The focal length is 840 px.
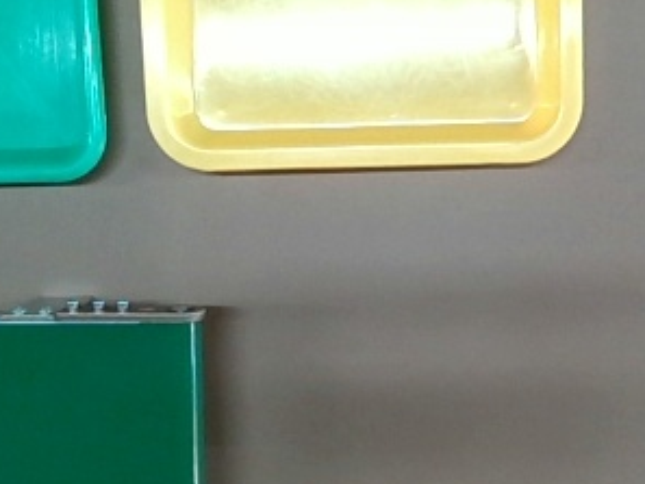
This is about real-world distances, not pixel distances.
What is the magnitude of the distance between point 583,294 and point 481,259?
71 millimetres

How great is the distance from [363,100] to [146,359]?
205mm

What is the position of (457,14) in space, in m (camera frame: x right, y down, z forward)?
(0.085, -0.143, 0.522)

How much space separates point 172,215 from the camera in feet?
1.815

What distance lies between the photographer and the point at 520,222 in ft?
1.746

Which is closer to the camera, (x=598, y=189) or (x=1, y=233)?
(x=598, y=189)

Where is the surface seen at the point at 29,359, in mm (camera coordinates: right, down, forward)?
(-166, 67, 503)

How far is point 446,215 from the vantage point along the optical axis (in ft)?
1.758

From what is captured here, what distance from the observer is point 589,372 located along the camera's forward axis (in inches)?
21.21

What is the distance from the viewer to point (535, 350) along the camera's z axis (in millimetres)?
540

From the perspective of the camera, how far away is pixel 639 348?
53.4 cm

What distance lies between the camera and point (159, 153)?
54.9cm

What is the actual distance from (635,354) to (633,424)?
48 mm

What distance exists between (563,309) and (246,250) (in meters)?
0.209

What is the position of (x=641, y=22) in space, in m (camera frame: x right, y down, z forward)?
(0.202, -0.139, 0.511)

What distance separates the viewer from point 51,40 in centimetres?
54.8

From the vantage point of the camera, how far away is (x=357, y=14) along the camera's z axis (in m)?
0.529

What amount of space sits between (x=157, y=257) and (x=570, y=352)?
0.903ft

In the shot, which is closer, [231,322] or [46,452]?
[46,452]

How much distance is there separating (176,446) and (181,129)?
190 millimetres
